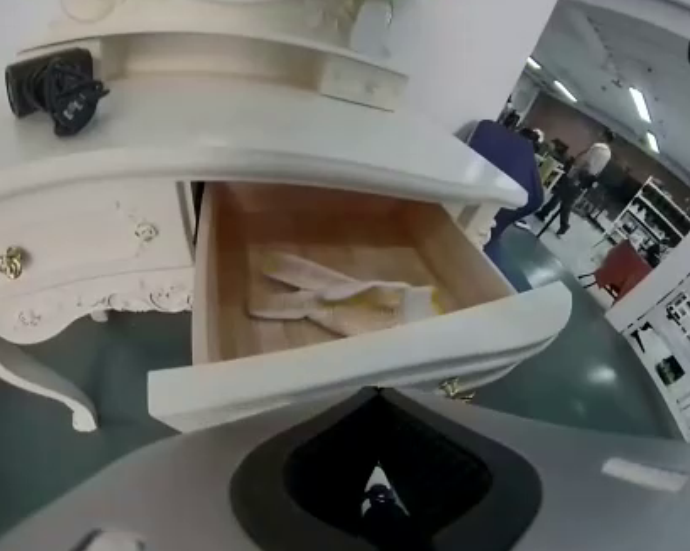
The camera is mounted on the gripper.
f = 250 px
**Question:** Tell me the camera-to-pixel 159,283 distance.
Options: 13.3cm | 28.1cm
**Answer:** 28.1cm

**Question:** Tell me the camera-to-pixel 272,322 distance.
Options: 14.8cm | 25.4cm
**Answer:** 25.4cm

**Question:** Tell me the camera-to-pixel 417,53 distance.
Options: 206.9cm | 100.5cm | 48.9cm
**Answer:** 48.9cm

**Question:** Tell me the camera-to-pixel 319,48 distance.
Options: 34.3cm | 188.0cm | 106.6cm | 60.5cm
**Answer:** 34.3cm

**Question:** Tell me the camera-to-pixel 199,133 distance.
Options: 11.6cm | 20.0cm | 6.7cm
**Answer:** 20.0cm

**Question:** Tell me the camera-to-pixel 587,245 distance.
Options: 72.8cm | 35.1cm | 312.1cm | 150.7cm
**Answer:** 312.1cm

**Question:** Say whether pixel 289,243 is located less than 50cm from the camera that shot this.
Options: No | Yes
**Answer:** Yes

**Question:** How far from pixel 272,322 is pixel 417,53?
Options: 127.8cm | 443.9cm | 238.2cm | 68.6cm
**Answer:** 68.6cm

